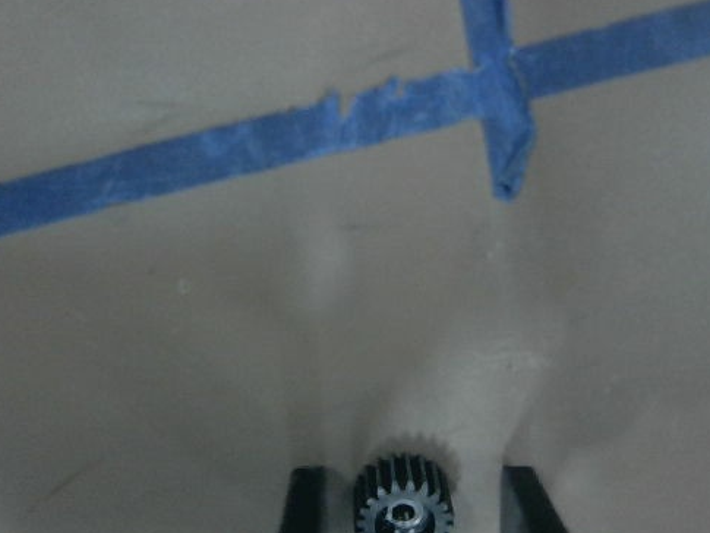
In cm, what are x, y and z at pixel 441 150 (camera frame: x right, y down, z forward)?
(1.7, -2.2, 13.1)

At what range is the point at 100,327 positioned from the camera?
142mm

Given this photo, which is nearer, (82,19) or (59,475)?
(82,19)

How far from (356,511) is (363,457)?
0.47 inches

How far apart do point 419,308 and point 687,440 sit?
0.231ft

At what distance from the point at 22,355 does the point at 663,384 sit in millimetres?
138

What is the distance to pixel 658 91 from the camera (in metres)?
0.128

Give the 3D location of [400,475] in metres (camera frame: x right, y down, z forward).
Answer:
(0.010, 0.046, 0.149)

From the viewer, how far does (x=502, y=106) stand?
128 millimetres

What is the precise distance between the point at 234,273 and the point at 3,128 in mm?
51

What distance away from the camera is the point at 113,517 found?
15.8 centimetres

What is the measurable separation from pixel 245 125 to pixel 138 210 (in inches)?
1.07

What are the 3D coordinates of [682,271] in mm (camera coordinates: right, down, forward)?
(68, 1, 140)

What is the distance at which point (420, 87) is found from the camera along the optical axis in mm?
127

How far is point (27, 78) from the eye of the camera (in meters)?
0.125

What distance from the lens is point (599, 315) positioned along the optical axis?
0.143 m

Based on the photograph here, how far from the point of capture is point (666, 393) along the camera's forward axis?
15.0 centimetres

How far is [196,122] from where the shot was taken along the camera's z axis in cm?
12.8

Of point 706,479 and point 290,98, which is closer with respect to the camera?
point 290,98

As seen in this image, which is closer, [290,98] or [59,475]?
[290,98]

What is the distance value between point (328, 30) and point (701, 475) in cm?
13.0
